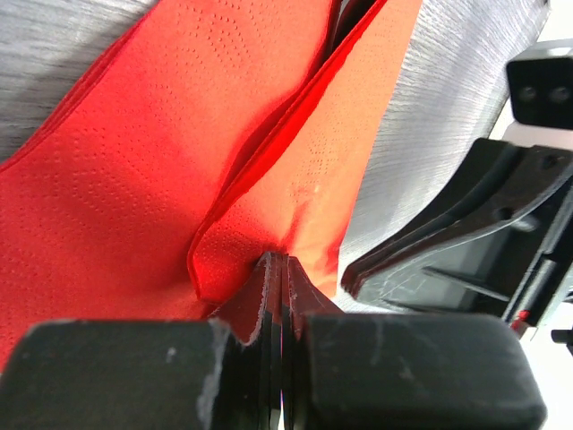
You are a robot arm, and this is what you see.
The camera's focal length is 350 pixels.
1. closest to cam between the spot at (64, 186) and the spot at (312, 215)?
spot at (64, 186)
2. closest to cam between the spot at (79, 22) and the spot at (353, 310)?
spot at (79, 22)
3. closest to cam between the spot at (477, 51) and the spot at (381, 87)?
spot at (381, 87)
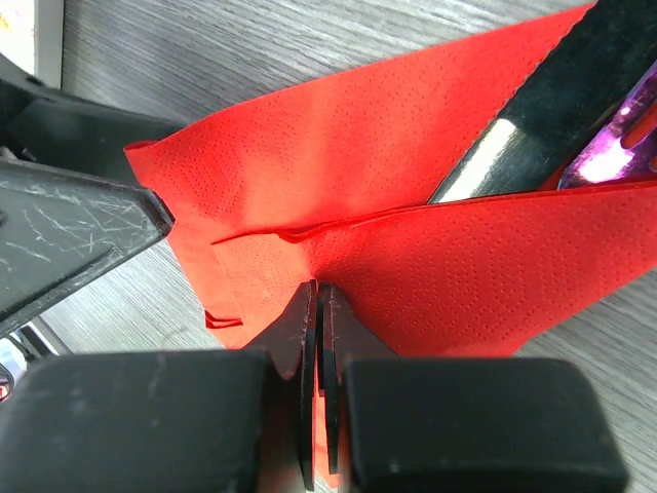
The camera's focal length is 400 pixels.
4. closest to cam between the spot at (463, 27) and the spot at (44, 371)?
spot at (44, 371)
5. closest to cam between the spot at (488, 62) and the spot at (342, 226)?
spot at (488, 62)
